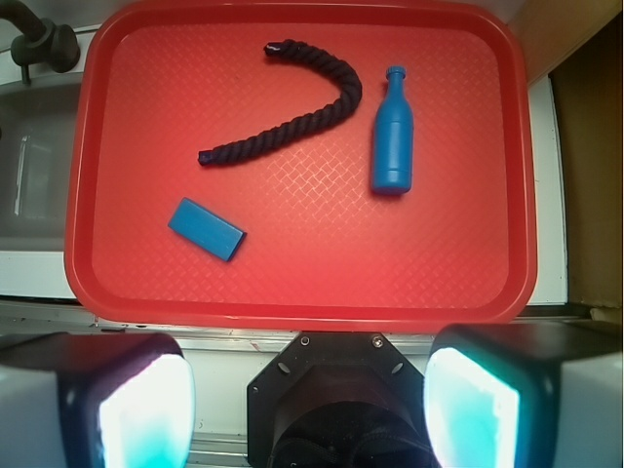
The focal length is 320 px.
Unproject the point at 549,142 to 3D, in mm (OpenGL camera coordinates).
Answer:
(246, 93, -293)

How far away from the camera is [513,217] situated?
0.28 meters

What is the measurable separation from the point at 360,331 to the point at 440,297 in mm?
80

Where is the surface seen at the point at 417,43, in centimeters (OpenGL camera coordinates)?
(11.8, 19.0, -30.1)

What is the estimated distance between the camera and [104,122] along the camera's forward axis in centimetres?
30.1

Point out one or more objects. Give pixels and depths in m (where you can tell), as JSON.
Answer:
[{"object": "blue block", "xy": [206, 229], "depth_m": 0.283}, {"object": "blue bottle-shaped toy", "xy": [392, 131], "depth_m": 0.273}, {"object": "dark navy braided rope", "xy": [298, 128]}]

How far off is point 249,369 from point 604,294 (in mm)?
312

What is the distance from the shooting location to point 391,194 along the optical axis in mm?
290

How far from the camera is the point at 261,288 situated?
0.940ft

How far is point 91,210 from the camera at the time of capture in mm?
292

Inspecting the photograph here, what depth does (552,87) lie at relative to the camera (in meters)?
0.30

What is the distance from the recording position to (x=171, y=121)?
0.30m

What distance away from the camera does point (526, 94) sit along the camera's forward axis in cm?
28.3

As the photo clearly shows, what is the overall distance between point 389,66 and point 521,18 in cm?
13.7

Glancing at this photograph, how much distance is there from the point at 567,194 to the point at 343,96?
23.3 cm
